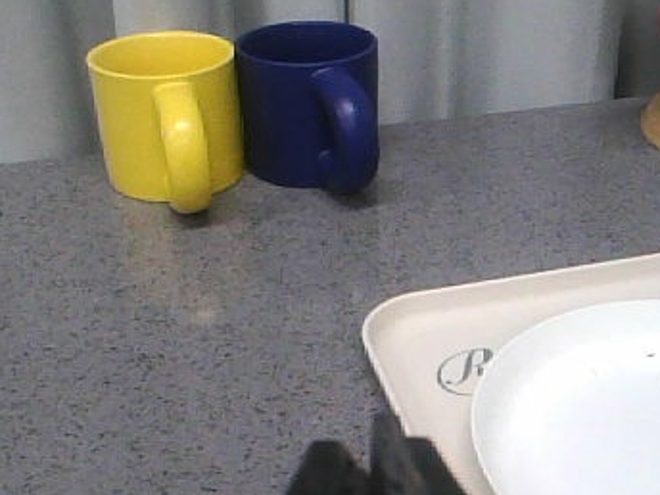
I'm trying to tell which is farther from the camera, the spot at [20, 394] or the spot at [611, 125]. The spot at [611, 125], I'd say.
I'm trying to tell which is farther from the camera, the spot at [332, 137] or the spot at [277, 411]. The spot at [332, 137], I'd say.
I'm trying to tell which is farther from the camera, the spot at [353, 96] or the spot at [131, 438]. The spot at [353, 96], I'd say.
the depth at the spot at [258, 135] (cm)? 58.4 centimeters from the camera.
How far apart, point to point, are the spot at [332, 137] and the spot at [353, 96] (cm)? roughly 3.9 centimeters
